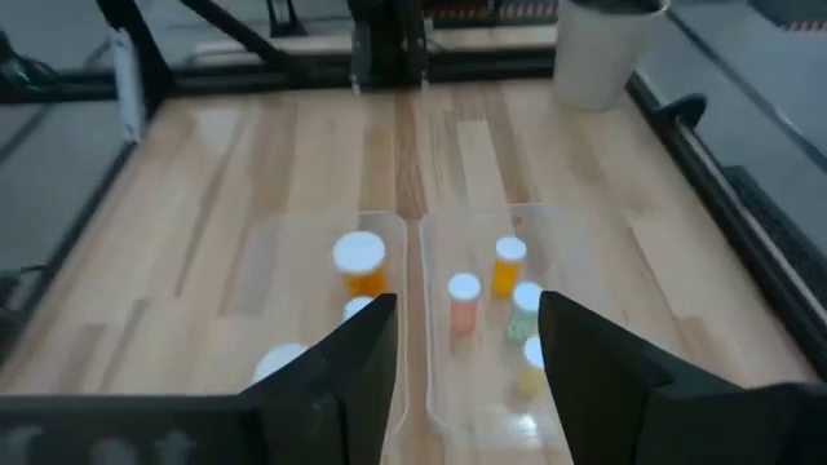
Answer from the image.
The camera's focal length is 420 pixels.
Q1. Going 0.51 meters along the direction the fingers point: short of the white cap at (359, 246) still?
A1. Nope.

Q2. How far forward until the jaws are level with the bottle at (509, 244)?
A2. 0.242 meters.

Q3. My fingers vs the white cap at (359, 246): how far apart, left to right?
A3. 0.059 meters to the left.

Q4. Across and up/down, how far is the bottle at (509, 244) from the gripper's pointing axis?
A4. 0.071 meters to the right / 0.080 meters down.

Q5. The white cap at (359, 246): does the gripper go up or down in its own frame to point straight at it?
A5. Down.

